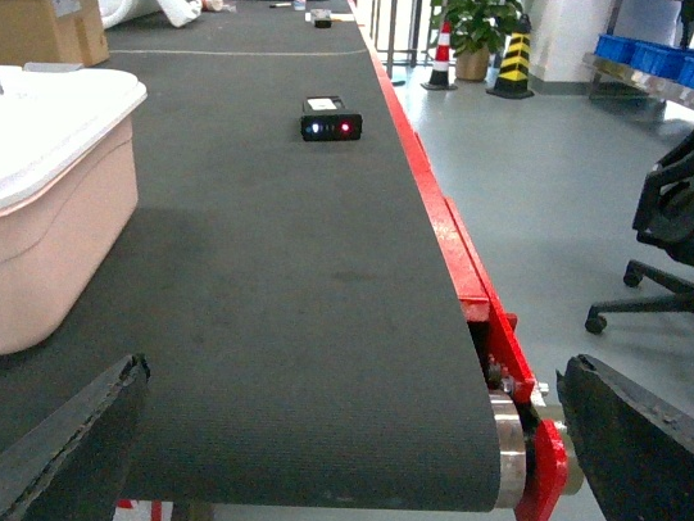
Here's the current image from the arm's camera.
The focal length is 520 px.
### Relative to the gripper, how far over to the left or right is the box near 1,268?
Maybe 216 millimeters left.

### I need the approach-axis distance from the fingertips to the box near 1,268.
217 millimeters.

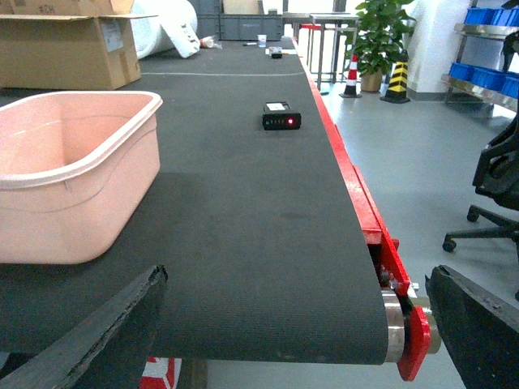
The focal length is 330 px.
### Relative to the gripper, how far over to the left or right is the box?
Maybe 222 millimeters left.

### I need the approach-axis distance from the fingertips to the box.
212 millimeters.

